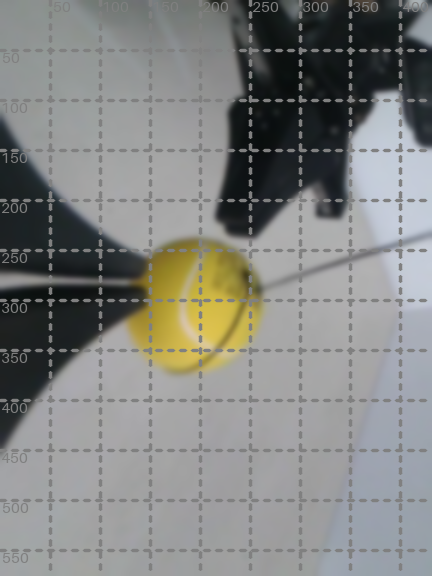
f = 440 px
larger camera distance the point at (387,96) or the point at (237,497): the point at (387,96)
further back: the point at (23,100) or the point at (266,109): the point at (23,100)
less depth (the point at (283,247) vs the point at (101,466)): the point at (101,466)
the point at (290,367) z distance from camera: 24.1in
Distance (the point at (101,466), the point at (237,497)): 7.3in
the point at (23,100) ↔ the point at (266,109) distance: 8.8in
